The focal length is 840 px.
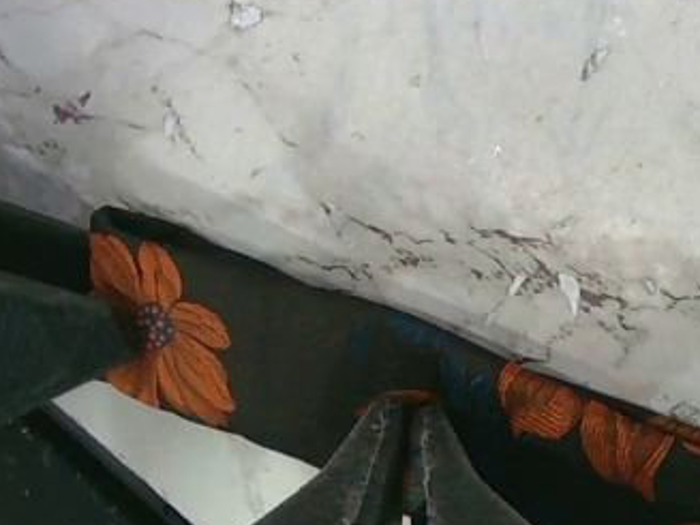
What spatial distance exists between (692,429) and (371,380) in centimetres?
5.6

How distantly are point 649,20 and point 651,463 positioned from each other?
6.5cm

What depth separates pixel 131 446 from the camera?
0.691 ft

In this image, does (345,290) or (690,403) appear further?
(345,290)

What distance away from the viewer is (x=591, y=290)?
131 mm

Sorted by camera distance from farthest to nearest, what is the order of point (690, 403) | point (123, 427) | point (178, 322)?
point (123, 427)
point (178, 322)
point (690, 403)

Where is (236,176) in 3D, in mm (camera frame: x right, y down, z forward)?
(-22, -17, 174)

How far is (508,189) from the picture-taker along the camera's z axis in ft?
0.452

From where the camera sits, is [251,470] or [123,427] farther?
[123,427]

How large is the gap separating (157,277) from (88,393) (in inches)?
2.48

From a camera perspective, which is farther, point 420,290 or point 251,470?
point 251,470

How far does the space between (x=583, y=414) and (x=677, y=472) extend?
0.054 ft

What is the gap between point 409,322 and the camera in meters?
0.149

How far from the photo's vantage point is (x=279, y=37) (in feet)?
0.532

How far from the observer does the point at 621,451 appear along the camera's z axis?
0.403 ft

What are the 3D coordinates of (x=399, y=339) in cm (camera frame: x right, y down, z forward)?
(0.9, 1.4, 14.8)

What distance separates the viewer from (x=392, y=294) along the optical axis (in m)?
0.155

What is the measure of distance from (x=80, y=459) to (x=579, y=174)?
162mm

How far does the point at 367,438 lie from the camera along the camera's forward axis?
0.410 ft

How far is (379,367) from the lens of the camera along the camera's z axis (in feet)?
0.490

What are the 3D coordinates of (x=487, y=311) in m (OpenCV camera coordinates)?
(0.024, 0.009, 0.143)

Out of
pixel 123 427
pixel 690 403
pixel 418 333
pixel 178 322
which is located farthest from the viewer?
pixel 123 427
